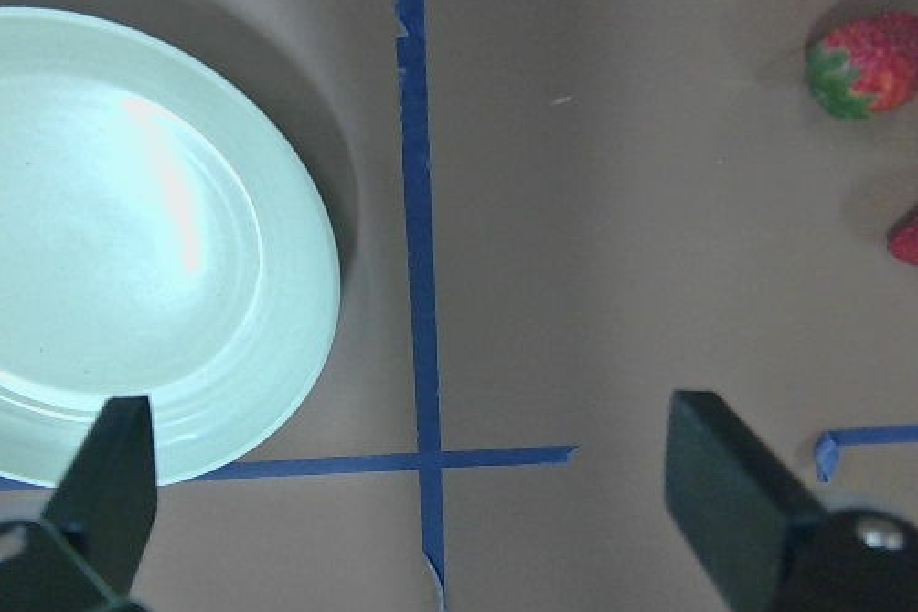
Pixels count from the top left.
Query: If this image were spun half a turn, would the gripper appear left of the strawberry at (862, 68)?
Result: no
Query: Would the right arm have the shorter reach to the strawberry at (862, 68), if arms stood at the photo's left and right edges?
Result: yes
